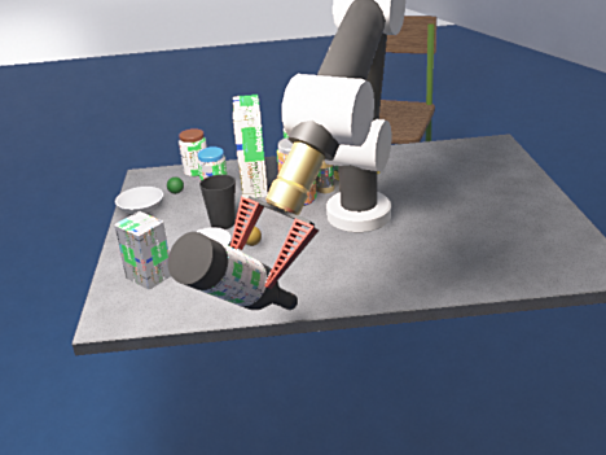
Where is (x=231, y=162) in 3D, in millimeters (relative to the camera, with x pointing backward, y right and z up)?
(-1814, -191, 172)

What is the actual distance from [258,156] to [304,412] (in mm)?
935

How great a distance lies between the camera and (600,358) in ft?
7.494

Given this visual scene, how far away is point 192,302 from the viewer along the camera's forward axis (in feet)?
4.238

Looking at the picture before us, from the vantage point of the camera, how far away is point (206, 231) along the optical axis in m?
1.474

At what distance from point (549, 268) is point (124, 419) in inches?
56.16

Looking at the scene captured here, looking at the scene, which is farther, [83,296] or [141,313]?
[83,296]

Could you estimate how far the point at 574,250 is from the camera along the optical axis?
136.5 centimetres

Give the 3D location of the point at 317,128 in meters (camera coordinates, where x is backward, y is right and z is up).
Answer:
(-1.063, 0.023, 0.153)

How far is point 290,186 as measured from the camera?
106.5 centimetres

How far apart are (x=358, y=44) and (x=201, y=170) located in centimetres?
58.1

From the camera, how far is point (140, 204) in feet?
5.361

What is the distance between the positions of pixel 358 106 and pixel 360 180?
15.35 inches

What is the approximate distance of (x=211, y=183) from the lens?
4.977 feet

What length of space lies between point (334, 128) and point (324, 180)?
1.832ft

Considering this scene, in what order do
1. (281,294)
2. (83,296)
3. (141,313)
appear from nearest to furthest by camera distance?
(281,294) < (141,313) < (83,296)

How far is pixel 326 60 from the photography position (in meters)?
1.163

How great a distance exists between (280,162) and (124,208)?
371mm

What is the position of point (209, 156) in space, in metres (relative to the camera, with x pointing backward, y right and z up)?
(-1.605, -0.221, 0.168)

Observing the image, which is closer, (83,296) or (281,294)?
(281,294)

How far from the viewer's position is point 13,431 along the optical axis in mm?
2151

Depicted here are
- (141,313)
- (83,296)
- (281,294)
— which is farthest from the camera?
(83,296)
